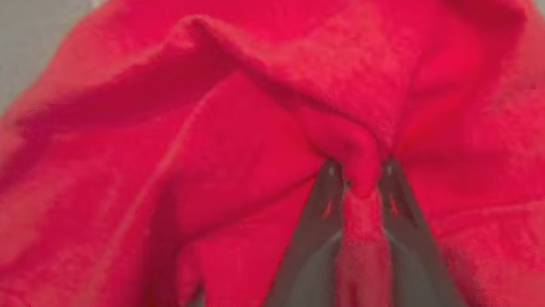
**Question:** Is distance camera to the surface at (x=60, y=20) smaller than 400 millimeters? Reply YES or NO.
**Answer:** YES

**Question:** Is distance camera to the surface at (x=60, y=18) smaller than 400 millimeters? Reply YES or NO.
**Answer:** YES

**Question:** Is distance camera to the surface at (x=28, y=75) smaller than 400 millimeters? Reply YES or NO.
**Answer:** YES

**Question:** Is distance camera to the surface at (x=1, y=91) smaller than 400 millimeters? Reply YES or NO.
**Answer:** YES

**Question:** Report the point-to-point distance between the surface at (x=28, y=75) and the surface at (x=60, y=18). [millimetres]
**Answer:** approximately 30 millimeters

**Question:** need distance the surface at (x=60, y=20) to the surface at (x=1, y=91)
[millimetres]
**Answer:** approximately 38 millimeters

